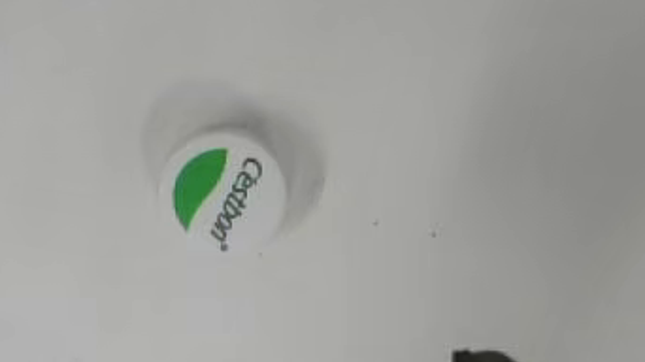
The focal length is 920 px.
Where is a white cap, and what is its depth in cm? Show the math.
Position in the image: (223, 191)
Edge pixels: (159, 192), (287, 192)
Size in pixels = 287 - 159 = 128 px
True size ≈ 2.9 cm
Depth = focal length · true size / size in pixels = 920 · 2.9 / 128 = 20.8 cm
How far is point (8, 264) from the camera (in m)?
0.227
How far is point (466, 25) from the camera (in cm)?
20.9
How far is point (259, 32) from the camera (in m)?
0.212
